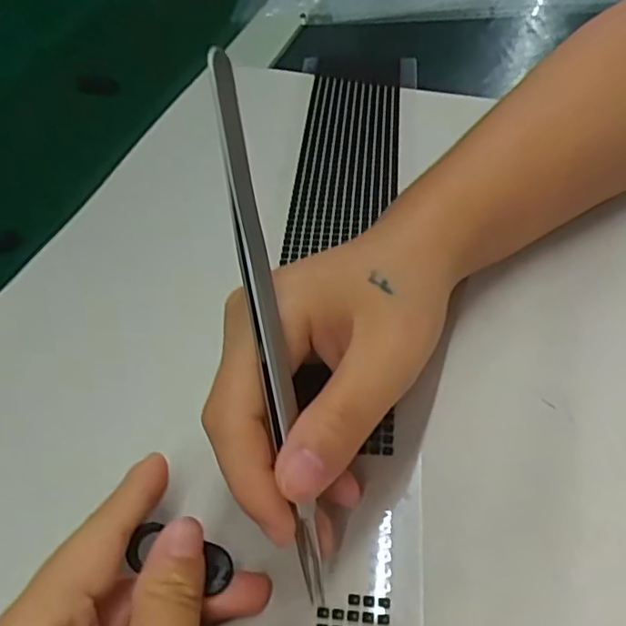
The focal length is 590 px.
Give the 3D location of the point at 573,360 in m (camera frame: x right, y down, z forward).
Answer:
(0.102, 0.019, 0.232)

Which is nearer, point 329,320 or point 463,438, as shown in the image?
point 329,320

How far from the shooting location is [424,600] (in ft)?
0.584

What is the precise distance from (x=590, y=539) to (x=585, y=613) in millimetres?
22

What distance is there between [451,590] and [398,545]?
0.020m

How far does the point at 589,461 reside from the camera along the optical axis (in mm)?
202

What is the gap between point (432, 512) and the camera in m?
0.195

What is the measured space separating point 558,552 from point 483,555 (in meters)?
0.023

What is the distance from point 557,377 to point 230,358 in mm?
130

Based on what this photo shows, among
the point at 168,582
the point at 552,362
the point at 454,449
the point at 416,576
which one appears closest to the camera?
the point at 168,582

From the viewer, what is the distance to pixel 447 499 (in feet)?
0.649

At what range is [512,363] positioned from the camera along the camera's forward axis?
228 millimetres

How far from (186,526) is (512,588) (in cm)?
10.0

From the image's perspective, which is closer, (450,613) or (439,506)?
(450,613)

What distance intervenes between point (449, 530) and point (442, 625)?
28 mm

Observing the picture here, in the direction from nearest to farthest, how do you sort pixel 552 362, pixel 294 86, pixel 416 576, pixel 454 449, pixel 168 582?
pixel 168 582 < pixel 416 576 < pixel 454 449 < pixel 552 362 < pixel 294 86

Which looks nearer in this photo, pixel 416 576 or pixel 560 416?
pixel 416 576

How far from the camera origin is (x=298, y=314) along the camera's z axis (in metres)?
0.168

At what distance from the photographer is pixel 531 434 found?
210 millimetres

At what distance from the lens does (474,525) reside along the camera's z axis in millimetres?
192

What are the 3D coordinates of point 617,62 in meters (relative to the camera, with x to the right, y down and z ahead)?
(0.132, -0.109, 0.257)

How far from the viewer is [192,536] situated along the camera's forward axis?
0.171 metres

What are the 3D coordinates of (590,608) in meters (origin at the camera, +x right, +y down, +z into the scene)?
(0.082, 0.087, 0.174)
